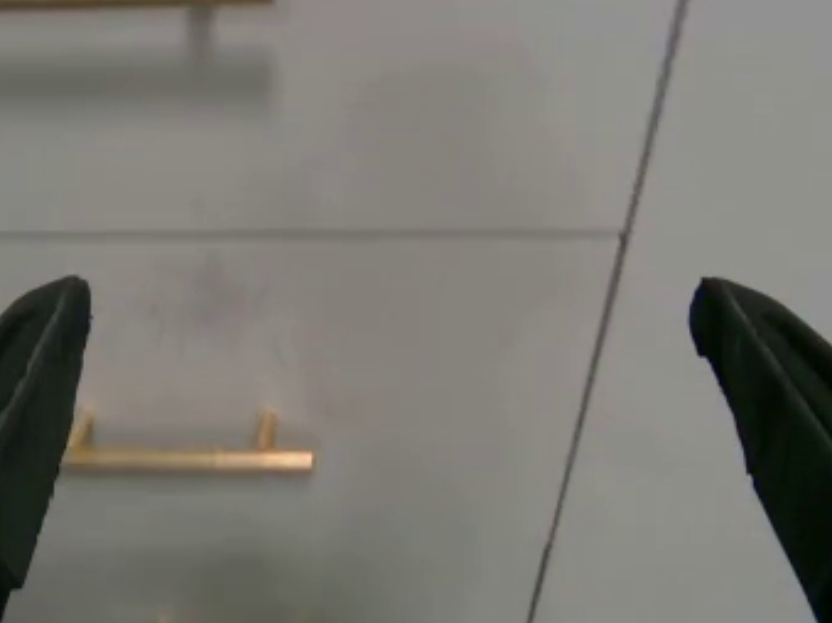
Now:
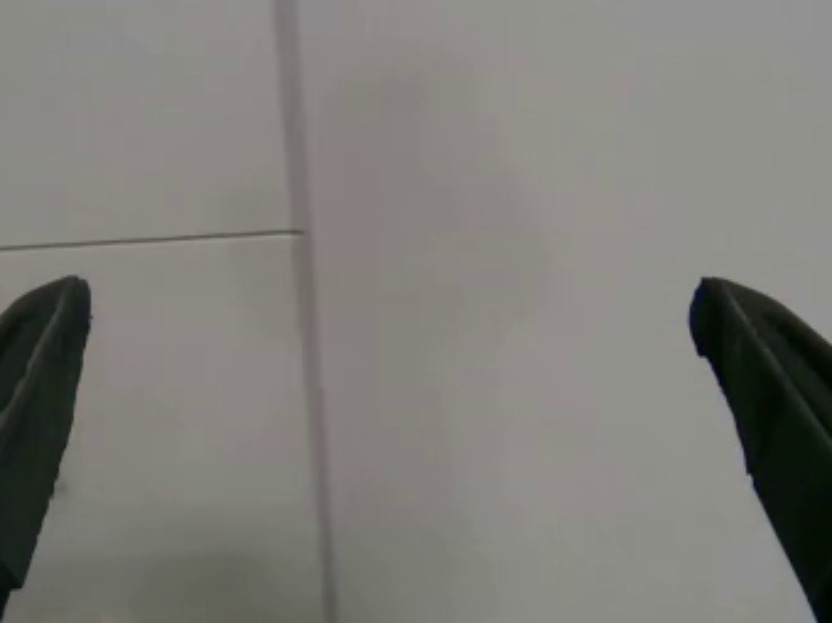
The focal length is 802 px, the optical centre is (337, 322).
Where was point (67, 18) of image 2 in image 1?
out of view
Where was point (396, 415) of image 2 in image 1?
[658, 423]
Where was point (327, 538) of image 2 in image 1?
[545, 546]
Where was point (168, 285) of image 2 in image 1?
[473, 280]
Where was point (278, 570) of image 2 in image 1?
[485, 576]
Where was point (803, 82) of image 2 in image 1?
out of view
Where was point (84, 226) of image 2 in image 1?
[409, 216]
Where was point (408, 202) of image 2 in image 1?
[746, 202]
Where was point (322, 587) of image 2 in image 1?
[522, 596]
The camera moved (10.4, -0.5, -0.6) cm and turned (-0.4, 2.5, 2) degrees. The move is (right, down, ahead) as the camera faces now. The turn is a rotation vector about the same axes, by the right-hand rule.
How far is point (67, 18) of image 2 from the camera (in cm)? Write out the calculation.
Match in image 1: out of view, so can't triangulate
Depth by eye ≈ 23.8 cm
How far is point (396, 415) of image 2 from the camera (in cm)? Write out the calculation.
Match in image 1: (658, 423)
Lens distortion: small
With the camera's turn undone = (658, 423) rotated by (0.4, -2.5, -2) degrees = (621, 405)
Shift in x = 621 - 396 = 225 px
Pixels from centre = 621 - 337 = 284 px
Depth = (focal length · move right - pixels from centre · move ahead) / shift = (802 · 10.4 - 284 · (-0.6)) / 225 = (8340.8 - (-170.4)) / 225 = 8511.2 / 225 = 37.8 cm
